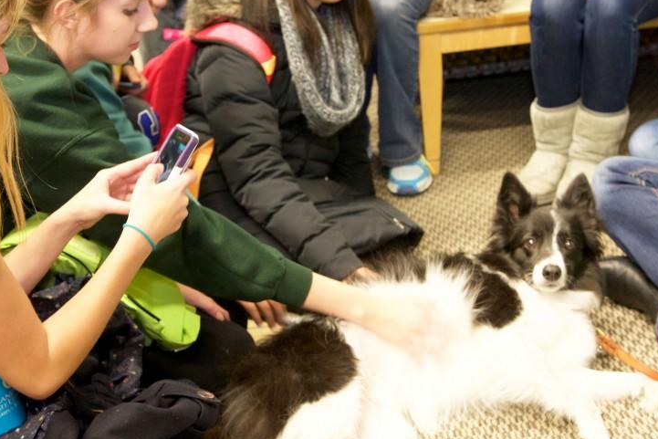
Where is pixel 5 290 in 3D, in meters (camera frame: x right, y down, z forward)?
(-0.47, 0.10, 1.04)

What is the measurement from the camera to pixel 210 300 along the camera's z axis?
1.87 m

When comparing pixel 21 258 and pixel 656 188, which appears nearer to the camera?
pixel 21 258

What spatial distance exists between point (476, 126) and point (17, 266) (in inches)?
92.0

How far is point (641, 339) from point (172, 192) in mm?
1400

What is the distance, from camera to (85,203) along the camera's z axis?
130 centimetres

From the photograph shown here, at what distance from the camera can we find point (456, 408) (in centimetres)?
186

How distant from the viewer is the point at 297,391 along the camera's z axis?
5.33ft

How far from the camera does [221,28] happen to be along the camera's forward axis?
2.07 m

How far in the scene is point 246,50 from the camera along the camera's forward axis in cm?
204

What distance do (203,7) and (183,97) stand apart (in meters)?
0.27

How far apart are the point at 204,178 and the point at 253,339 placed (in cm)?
52

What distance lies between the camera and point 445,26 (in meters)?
2.61

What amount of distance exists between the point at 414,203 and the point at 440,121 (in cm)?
37

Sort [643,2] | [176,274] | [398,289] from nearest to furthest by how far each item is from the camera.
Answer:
1. [176,274]
2. [398,289]
3. [643,2]

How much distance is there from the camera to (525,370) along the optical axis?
6.04 feet

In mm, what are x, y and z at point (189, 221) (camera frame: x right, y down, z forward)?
(-293, 4, 1511)

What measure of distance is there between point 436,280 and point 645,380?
0.56 metres

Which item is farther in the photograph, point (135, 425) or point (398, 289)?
point (398, 289)

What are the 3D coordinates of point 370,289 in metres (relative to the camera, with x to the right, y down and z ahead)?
(0.11, 0.18, 1.86)

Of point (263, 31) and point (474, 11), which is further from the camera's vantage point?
point (474, 11)

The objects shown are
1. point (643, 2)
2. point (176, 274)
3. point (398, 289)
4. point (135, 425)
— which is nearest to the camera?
point (135, 425)

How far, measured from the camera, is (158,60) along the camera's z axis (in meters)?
2.17
